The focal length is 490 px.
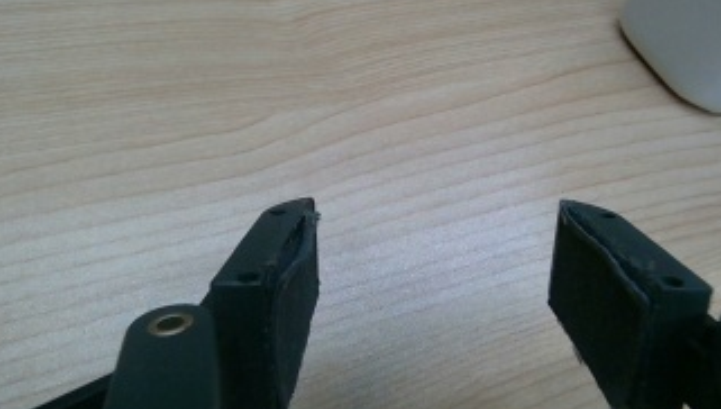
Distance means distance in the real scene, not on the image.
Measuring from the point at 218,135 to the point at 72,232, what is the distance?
0.051 m

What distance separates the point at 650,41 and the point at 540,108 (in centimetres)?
5.8

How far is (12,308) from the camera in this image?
12.8cm

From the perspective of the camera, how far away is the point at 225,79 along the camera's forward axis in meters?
0.176

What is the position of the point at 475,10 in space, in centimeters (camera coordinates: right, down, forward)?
(4.9, -8.3, 20.7)

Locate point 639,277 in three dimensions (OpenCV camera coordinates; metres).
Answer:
(0.041, 0.011, 0.070)

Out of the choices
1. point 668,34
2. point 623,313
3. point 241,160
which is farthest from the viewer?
point 668,34

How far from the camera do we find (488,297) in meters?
0.136

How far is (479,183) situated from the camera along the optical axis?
0.158 meters

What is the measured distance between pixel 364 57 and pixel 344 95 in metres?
0.022

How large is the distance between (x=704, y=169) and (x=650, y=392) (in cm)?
13.3

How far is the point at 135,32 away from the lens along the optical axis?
0.186m

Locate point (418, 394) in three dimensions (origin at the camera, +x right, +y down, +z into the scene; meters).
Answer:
(0.015, 0.048, 0.121)

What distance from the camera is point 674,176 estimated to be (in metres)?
0.164

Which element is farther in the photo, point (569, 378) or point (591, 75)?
point (591, 75)

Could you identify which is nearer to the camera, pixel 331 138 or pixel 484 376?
pixel 484 376

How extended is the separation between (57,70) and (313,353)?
134 millimetres

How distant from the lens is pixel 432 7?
0.676ft

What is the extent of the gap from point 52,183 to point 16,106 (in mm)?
36

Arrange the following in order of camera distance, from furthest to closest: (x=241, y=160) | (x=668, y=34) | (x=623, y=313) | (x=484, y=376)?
(x=668, y=34)
(x=241, y=160)
(x=484, y=376)
(x=623, y=313)

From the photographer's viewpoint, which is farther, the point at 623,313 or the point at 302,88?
the point at 302,88

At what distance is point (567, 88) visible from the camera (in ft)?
0.604

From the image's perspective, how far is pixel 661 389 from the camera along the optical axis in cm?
6.8
